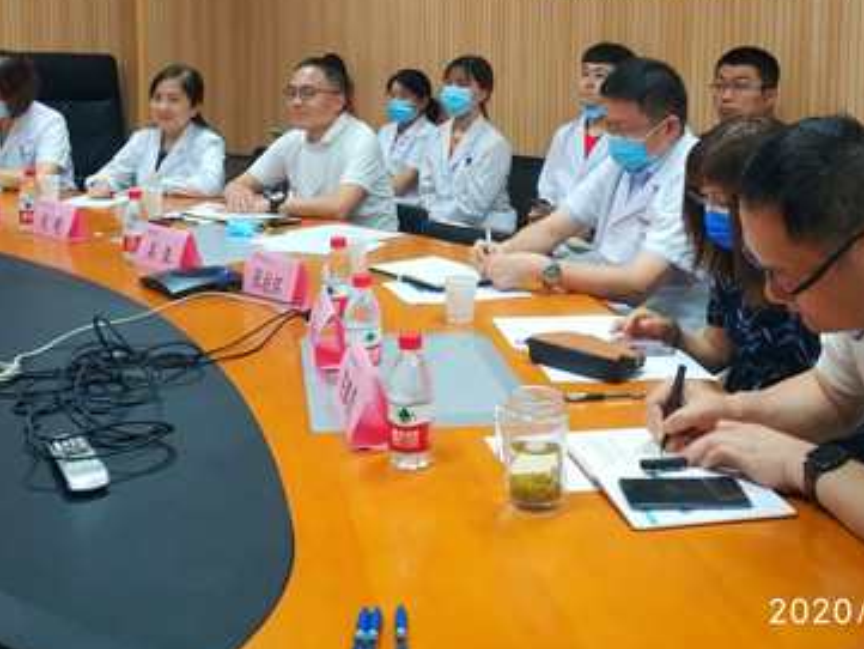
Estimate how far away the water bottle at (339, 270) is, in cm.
279.1
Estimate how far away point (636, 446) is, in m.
1.793
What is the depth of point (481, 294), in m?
3.128
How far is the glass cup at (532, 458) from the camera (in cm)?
168.5
